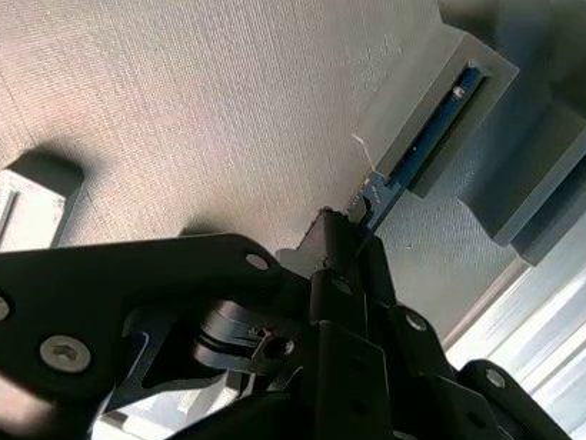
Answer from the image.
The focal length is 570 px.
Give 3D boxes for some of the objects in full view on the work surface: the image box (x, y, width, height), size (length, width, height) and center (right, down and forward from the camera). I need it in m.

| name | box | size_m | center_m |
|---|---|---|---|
| gray plastic block | [354, 10, 163, 184] | [0.035, 0.017, 0.025] | [0.032, -0.028, 0.141] |

